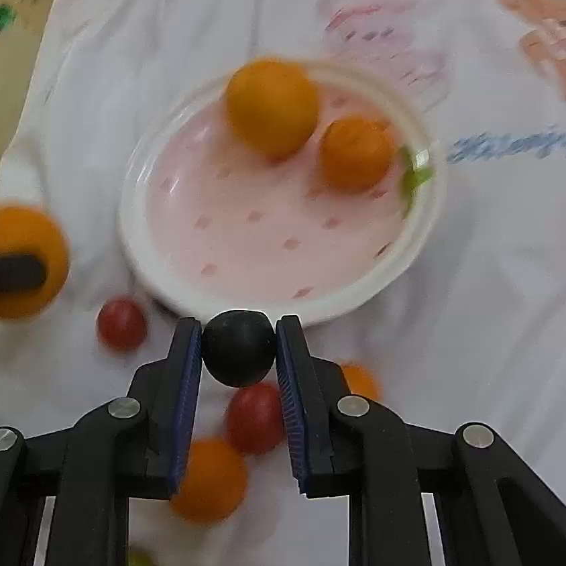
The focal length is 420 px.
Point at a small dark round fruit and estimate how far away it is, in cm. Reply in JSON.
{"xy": [238, 340], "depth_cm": 11.2}
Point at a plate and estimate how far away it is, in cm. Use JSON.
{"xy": [222, 228], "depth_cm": 26.3}
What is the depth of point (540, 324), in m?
0.17
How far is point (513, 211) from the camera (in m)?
0.20
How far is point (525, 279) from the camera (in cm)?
17.6
